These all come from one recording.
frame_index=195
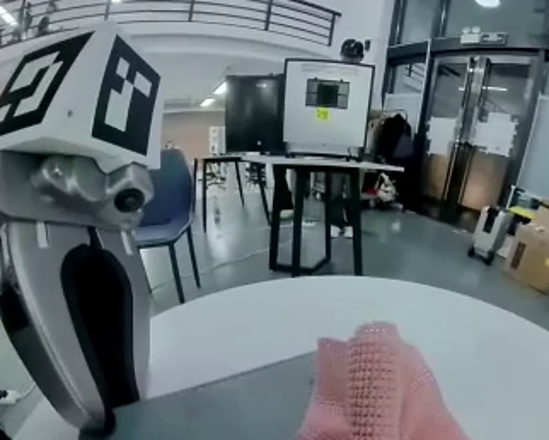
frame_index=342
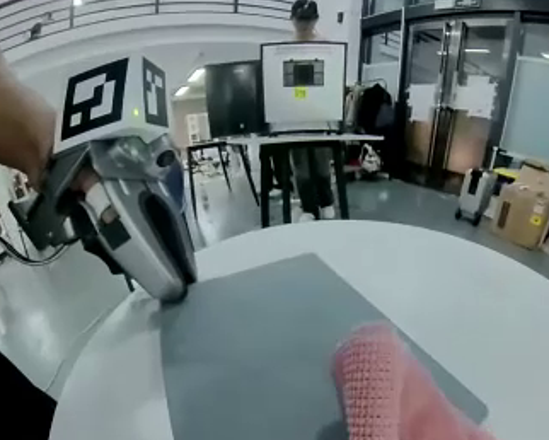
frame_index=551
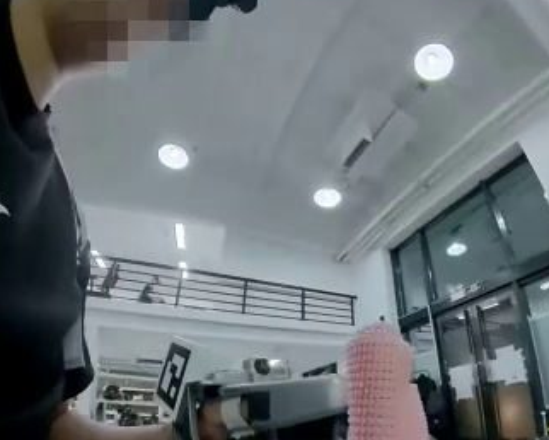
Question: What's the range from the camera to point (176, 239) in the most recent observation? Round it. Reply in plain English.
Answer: The z-distance from the camera to point (176, 239) in the most recent observation is 600 cm.

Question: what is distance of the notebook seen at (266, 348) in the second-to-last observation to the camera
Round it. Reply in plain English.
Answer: The z-distance from the camera to the notebook seen at (266, 348) in the second-to-last observation is 16 cm.

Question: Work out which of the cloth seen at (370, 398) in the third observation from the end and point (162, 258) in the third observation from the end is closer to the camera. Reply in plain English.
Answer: Depth-wise, of the cloth seen at (370, 398) in the third observation from the end and point (162, 258) in the third observation from the end, the nearer is the cloth seen at (370, 398) in the third observation from the end.

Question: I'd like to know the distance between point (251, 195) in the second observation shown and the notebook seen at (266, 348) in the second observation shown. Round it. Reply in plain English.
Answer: The Euclidean distance from point (251, 195) in the second observation shown to the notebook seen at (266, 348) in the second observation shown measures 344 cm.

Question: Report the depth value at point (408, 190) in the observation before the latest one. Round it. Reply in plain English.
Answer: Point (408, 190) in the observation before the latest one is at a depth of 350 cm.

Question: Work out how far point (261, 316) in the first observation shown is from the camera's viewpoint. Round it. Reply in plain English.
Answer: In camera coordinates, point (261, 316) in the first observation shown has a depth of 22 cm.

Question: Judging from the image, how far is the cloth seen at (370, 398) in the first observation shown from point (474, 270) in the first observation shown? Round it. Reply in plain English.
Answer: The vector from the cloth seen at (370, 398) in the first observation shown to point (474, 270) in the first observation shown has a length of 256 cm.

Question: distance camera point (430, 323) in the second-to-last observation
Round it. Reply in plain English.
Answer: The range from the camera to point (430, 323) in the second-to-last observation is 17 cm.

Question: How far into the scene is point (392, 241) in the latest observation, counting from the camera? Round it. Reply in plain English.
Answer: Point (392, 241) in the latest observation lies at roughly 569 cm from the camera.

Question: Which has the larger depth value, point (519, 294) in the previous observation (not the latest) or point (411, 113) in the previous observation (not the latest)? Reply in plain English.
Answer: From the camera's viewpoint, the farther of point (519, 294) in the previous observation (not the latest) and point (411, 113) in the previous observation (not the latest) is point (411, 113) in the previous observation (not the latest).

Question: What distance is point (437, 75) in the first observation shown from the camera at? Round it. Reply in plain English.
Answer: The depth of point (437, 75) in the first observation shown is 359 cm.

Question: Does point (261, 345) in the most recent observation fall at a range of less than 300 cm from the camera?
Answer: nope

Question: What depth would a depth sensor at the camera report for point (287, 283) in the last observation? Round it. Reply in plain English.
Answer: By my estimate, point (287, 283) in the last observation is 601 cm from the camera.

